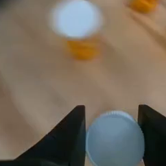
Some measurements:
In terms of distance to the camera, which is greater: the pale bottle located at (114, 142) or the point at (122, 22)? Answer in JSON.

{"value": "point at (122, 22)"}

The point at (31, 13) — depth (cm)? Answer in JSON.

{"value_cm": 30.5}

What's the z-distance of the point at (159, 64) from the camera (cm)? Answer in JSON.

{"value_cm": 26.3}

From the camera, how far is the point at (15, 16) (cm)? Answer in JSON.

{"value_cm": 30.7}

